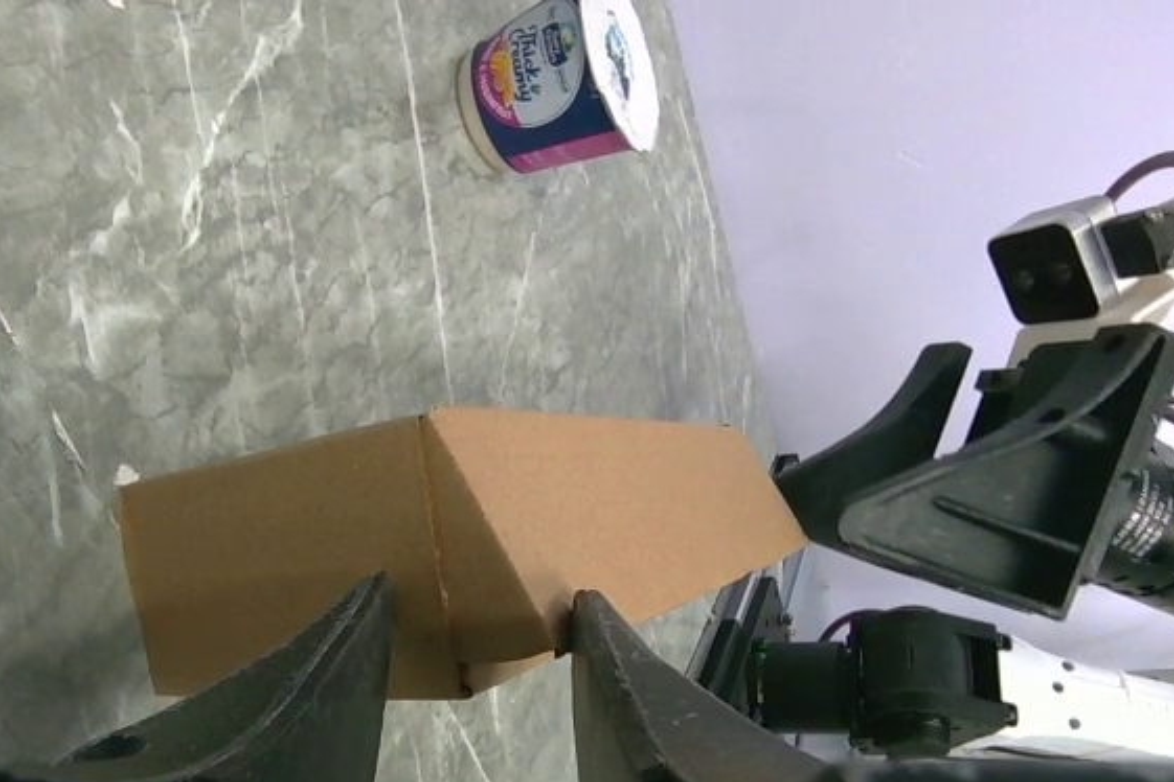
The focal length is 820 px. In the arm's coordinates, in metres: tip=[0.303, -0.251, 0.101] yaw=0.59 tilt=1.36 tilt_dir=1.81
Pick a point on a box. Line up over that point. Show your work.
Box: at (494, 513)
Where the gripper would land: (479, 604)
Offset right in the image ~ -0.004 m
Offset up in the image ~ 0.015 m
Image right, in the arm's axes = (cos(yaw), sin(yaw)) = (cos(0.59), sin(0.59)) = (0.831, 0.556)
Image up, in the arm's axes = (-sin(yaw), cos(yaw)) = (-0.556, 0.831)
Move = offset right * image right + offset up * image up = -0.004 * (0.831, 0.556) + 0.015 * (-0.556, 0.831) = (-0.012, 0.010) m
Target = tip + move = (0.303, -0.251) + (-0.012, 0.010) = (0.291, -0.241) m
Length of the move = sqrt((-0.012)**2 + 0.010**2) = 0.016 m
Already lined up (within 0.02 m)? 0.016 < 0.02, so yes
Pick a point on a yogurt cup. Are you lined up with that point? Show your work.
Yogurt cup: at (559, 88)
Where the gripper would land: (479, 604)
Offset right in the image ~ 0.101 m
Offset up in the image ~ 0.216 m
Image right, in the arm's axes = (cos(yaw), sin(yaw)) = (cos(0.59), sin(0.59)) = (0.831, 0.556)
Image up, in the arm's axes = (-sin(yaw), cos(yaw)) = (-0.556, 0.831)
Move = offset right * image right + offset up * image up = 0.101 * (0.831, 0.556) + 0.216 * (-0.556, 0.831) = (-0.036, 0.236) m
Target = tip + move = (0.303, -0.251) + (-0.036, 0.236) = (0.267, -0.015) m
Length of the move = sqrt((-0.036)**2 + 0.236**2) = 0.239 m
Lined up (within 0.02 m)? 0.239 >= 0.02, so no
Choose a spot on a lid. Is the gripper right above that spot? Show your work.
Lid: at (614, 36)
Where the gripper would land: (479, 604)
Offset right in the image ~ 0.119 m
Offset up in the image ~ 0.249 m
Image right, in the arm's axes = (cos(yaw), sin(yaw)) = (cos(0.59), sin(0.59)) = (0.831, 0.556)
Image up, in the arm's axes = (-sin(yaw), cos(yaw)) = (-0.556, 0.831)
Move = offset right * image right + offset up * image up = 0.119 * (0.831, 0.556) + 0.249 * (-0.556, 0.831) = (-0.040, 0.273) m
Target = tip + move = (0.303, -0.251) + (-0.040, 0.273) = (0.263, 0.022) m
Length of the move = sqrt((-0.040)**2 + 0.273**2) = 0.276 m
Lined up (within 0.02 m)? 0.276 >= 0.02, so no
